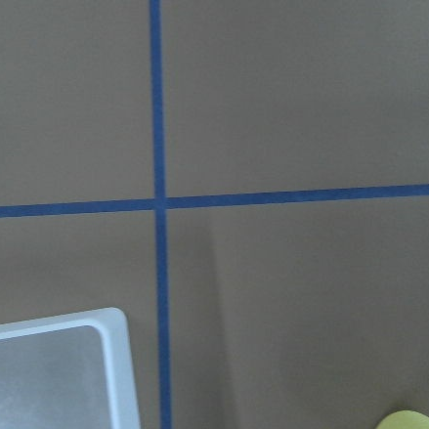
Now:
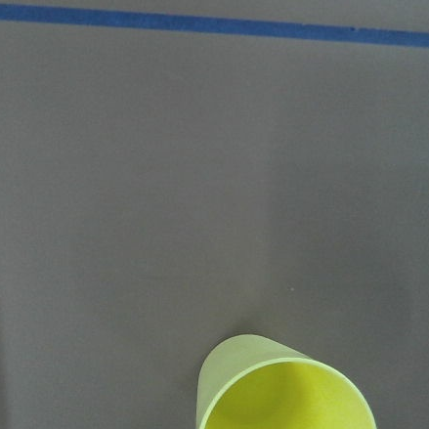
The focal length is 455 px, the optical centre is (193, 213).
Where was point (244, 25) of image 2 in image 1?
[387, 191]
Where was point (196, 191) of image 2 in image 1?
[362, 311]
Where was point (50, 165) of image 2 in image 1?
[261, 301]
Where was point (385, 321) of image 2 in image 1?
out of view
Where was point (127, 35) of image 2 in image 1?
[306, 207]
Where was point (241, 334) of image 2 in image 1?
[401, 410]
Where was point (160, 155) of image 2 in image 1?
[335, 288]
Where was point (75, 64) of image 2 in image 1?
[273, 230]
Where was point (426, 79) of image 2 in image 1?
out of view
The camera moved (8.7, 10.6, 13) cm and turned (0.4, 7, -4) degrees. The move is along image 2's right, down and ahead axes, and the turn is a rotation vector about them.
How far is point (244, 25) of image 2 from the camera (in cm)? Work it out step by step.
In image 1: (387, 191)
Lens distortion: small
Corrected for the turn = (387, 191) rotated by (-0.4, -7, 4) degrees = (325, 206)
Parallax in y = 206 - 25 = 181 px
Pixels from centre = 206 - 213 = -7 px
Depth = (focal length * move down - pixels from centre * move ahead) / parallax = (455 * 10.6 - (-7) * 13) / 181 = (4823 - (-91)) / 181 = 4914 / 181 = 27.1 cm
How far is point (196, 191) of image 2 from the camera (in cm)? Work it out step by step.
In image 1: (362, 311)
Lens distortion: small
Corrected for the turn = (362, 311) rotated by (-0.4, -7, 4) degrees = (294, 320)
Parallax in y = 320 - 191 = 129 px
Pixels from centre = 320 - 213 = 107 px
Depth = (focal length * move down - pixels from centre * move ahead) / parallax = (455 * 10.6 - 107 * 13) / 129 = (4823 - 1391) / 129 = 3432 / 129 = 26.6 cm
